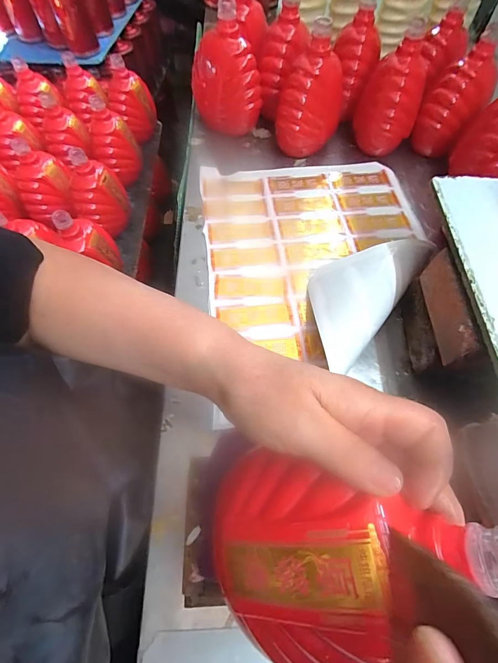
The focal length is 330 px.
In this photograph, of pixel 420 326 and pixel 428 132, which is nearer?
pixel 420 326

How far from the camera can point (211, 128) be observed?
24.58 inches

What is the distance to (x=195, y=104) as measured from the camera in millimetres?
662

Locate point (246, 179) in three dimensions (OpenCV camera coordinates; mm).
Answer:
(-4, -259, 568)

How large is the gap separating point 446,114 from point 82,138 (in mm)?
697

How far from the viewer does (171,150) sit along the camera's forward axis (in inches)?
63.20

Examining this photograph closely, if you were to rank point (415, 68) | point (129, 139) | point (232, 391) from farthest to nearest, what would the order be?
point (129, 139) > point (415, 68) > point (232, 391)

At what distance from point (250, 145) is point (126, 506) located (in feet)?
2.002

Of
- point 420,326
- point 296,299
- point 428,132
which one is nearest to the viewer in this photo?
point 420,326

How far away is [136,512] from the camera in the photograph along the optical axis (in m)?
0.326

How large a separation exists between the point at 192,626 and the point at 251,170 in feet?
1.999

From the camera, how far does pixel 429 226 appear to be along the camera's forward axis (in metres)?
0.509

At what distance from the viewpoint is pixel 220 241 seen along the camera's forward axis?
487mm

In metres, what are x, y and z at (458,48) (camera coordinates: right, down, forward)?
(0.349, -0.470, 0.553)

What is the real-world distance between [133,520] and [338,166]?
59.4 cm

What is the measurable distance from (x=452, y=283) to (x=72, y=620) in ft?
1.273

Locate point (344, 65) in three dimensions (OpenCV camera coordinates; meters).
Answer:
(0.162, -0.451, 0.563)

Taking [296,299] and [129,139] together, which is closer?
[296,299]

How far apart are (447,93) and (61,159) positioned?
2.430ft

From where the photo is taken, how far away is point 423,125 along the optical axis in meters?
0.548

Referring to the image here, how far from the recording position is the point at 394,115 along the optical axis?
52.1cm

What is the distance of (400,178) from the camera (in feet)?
1.845
